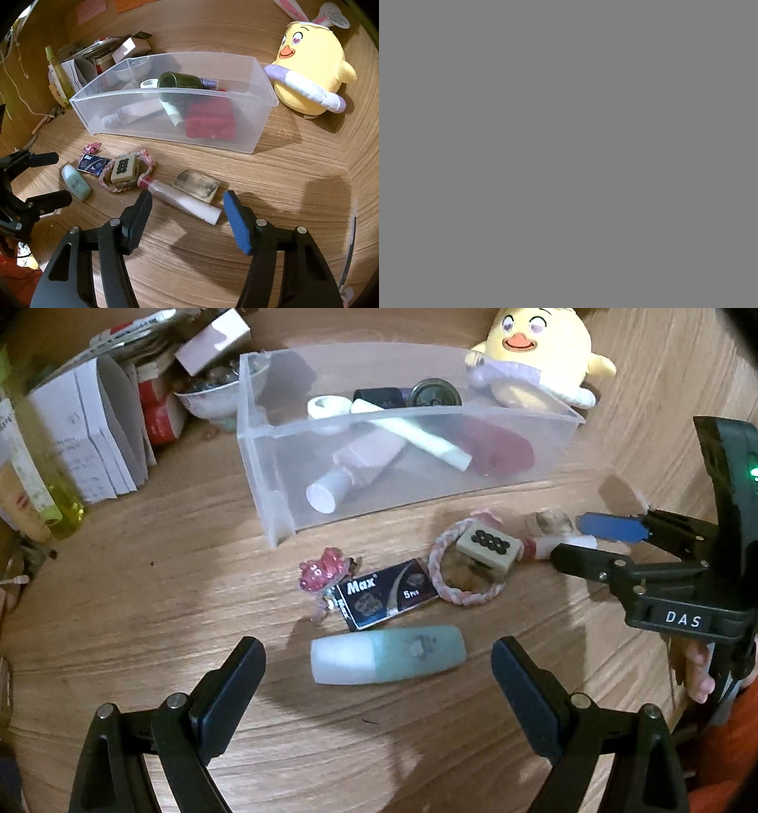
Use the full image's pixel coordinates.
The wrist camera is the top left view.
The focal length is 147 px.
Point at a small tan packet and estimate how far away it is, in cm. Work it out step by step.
Location: (196, 186)
Opposite edges: (177, 175), (215, 193)
Size in pixels = sqrt((215 - 177)**2 + (193 - 175)**2) = 42 px
Real size ~ 3.9 cm
Depth = focal length * real size / size in pixels = 147 * 3.9 / 42 = 13.6 cm
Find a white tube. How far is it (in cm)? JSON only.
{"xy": [183, 201], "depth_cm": 12.0}
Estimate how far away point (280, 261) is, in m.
0.08
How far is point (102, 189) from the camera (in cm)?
14.8
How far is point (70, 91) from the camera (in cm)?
28.7
